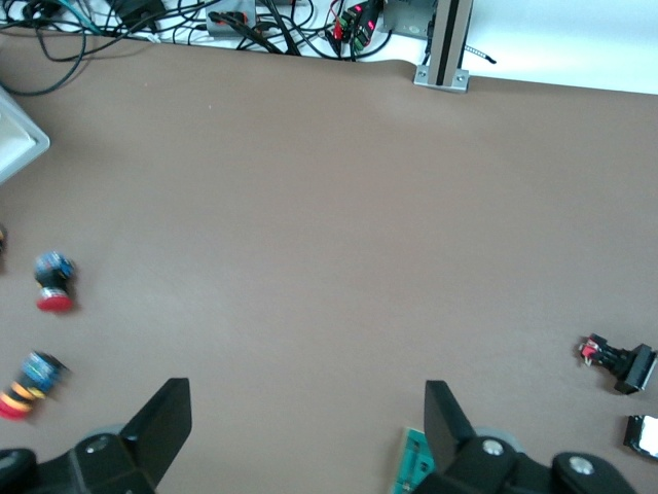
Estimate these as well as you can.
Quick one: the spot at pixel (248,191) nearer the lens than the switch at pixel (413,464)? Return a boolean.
false

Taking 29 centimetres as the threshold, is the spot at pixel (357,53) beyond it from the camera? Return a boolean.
true

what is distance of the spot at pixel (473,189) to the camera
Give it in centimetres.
54.8 centimetres

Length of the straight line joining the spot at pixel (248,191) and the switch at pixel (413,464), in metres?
0.410 metres

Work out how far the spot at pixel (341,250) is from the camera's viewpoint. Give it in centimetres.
53.4 centimetres

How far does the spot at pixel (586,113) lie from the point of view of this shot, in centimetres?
57.5 centimetres

